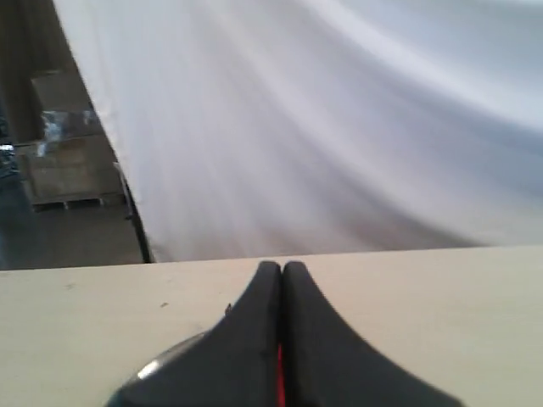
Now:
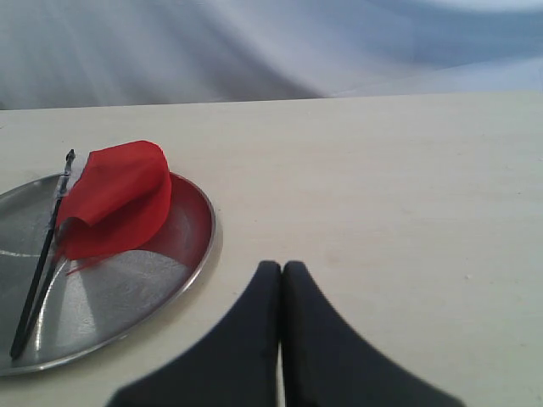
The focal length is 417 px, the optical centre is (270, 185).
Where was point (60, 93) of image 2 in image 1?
[212, 239]
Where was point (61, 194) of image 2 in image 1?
hidden
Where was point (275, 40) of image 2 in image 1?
[403, 185]
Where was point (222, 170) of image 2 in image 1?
[362, 324]
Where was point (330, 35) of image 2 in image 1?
[460, 177]
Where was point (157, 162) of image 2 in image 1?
hidden
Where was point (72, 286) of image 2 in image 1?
out of view
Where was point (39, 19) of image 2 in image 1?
[201, 182]
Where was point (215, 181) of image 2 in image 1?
hidden
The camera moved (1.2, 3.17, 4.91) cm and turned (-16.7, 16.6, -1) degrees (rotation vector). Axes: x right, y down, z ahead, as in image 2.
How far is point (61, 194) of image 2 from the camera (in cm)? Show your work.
Match in image 1: hidden, so can't triangulate
Estimated depth ≈ 44.7 cm
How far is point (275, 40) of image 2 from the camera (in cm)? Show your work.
Match in image 1: (403, 185)
Lens distortion: small
Without the rotation = (403, 185) rotated by (16.7, -16.6, 1) degrees = (281, 63)
Disparity in y = 63 − 40 = 23 px
Pixels from centre = 63 − 185 = -122 px
Depth = (focal length × move down − pixels from centre × move ahead) ÷ disparity = (417 × 3.17 − (-122) × 4.91) ÷ 23 = (1321.89 − (-599.02)) ÷ 23 = 1920.91 ÷ 23 = 83.5 cm
